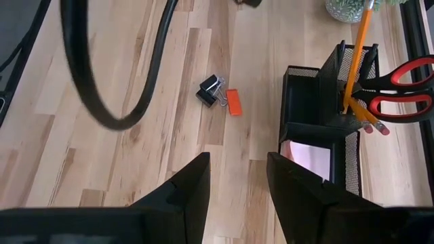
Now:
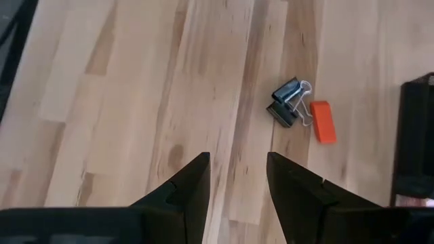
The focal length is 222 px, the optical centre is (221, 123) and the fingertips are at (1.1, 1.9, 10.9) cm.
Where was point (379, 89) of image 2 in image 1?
[270, 78]
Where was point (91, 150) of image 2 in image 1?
[73, 132]
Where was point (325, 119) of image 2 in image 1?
[235, 100]
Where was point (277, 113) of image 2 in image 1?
[203, 99]
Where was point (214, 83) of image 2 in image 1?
[162, 82]
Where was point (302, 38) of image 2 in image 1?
[220, 50]
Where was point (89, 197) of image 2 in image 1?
[71, 165]
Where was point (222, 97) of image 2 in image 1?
[168, 91]
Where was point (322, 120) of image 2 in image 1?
[233, 101]
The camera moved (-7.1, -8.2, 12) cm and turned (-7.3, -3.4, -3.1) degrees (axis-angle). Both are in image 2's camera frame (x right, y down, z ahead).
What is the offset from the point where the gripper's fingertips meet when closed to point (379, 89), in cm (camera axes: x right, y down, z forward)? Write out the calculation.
Match in image 1: (270, 78)
Lens distortion: small
With the camera's turn undone = (270, 78) rotated by (7.3, 3.4, 3.1) degrees = (289, 50)
Shift in x = 289 − 379 = -90 px
Pixels from centre = 289 − 221 = 68 px
Depth = (focal length × move right − pixels from centre × move ahead) ÷ shift = (222 × (-7.1) − 68 × 12) ÷ (-90) = (-1576.2 − 816) ÷ (-90) = -2392.2 ÷ (-90) = 26.6 cm
Right of the camera = (x − centre x) × depth ÷ focal length = (379 − 221) × 26.6 ÷ 222 = 18.9 cm
Down from the camera = (y − centre y) × depth ÷ focal length = (89 − 123) × 26.6 ÷ 222 = -4.1 cm
From the fingertips = (right, down, depth) − fingertips = (18.9, -4.1, 26.6) − (1.1, 1.9, 10.9) = (17.8, -6.0, 15.7) cm
Would closing now pinch that exact spot? no
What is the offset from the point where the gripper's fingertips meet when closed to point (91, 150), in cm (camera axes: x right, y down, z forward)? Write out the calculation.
Match in image 1: (73, 132)
Lens distortion: small
With the camera's turn undone = (73, 132) rotated by (7.3, 3.4, 3.1) degrees = (91, 96)
Shift in y = 96 − 150 = -54 px
Pixels from centre = 96 − 123 = -27 px
Depth = (focal length × move down − pixels from centre × move ahead) ÷ shift = (222 × (-8.2) − (-27) × 12) ÷ (-54) = (-1820.4 − (-324)) ÷ (-54) = -1496.4 ÷ (-54) = 27.7 cm
Right of the camera ≈ -16.4 cm
Down from the camera ≈ 3.4 cm
From the fingertips = (right, down, depth) − fingertips = (-16.4, 3.4, 27.7) − (1.1, 1.9, 10.9) = (-17.5, 1.5, 16.8) cm
Would closing now pinch that exact spot? no
